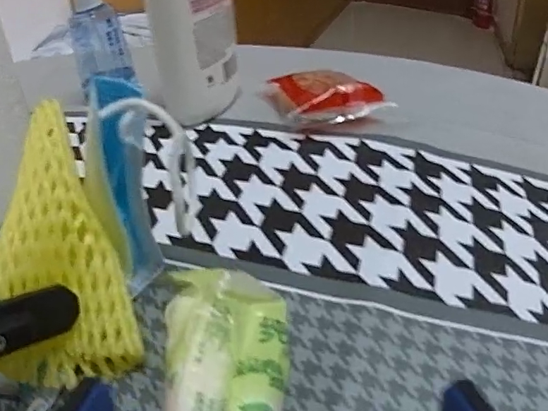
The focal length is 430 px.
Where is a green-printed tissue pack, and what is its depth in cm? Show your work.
Location: (226, 324)
Endpoints: (166, 386), (285, 390)
Size in the image = √((285 - 166)² + (390 - 386)²) = 119 px
Physical size ≈ 3.7 cm
Depth = focal length × physical size / size in the image = 430 × 3.7 / 119 = 13.4 cm
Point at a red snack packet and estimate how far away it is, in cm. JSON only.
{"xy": [319, 98], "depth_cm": 26.5}
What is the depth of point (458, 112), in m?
0.29
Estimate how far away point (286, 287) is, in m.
0.19
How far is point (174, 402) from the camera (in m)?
0.12
